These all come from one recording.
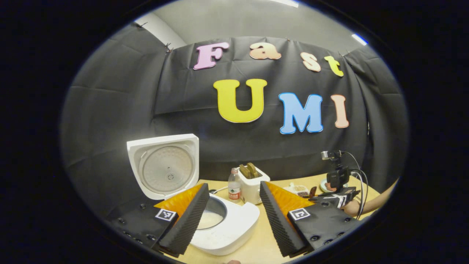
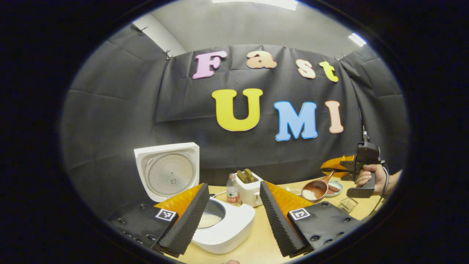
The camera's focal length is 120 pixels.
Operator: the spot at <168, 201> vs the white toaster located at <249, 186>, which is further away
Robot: the white toaster located at <249, 186>
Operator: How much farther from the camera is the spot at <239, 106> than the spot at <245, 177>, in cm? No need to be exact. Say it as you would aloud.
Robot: eighteen centimetres
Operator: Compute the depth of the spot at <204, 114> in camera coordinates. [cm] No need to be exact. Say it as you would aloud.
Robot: seventy-nine centimetres
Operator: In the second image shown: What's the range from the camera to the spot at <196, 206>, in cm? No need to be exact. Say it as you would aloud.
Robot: nine centimetres
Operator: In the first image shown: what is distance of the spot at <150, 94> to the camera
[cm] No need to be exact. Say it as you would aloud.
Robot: sixty-eight centimetres
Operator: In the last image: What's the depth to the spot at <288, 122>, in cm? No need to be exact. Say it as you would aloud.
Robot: seventy-seven centimetres
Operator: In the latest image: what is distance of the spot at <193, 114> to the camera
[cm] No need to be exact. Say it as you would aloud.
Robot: seventy-nine centimetres
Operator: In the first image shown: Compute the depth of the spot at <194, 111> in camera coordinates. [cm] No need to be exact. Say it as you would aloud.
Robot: seventy-five centimetres
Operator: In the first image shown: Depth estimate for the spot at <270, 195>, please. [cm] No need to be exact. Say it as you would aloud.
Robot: ten centimetres
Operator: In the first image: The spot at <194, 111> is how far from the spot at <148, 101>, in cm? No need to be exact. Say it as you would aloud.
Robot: forty centimetres
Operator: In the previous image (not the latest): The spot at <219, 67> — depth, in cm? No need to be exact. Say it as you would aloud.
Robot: seventy-two centimetres
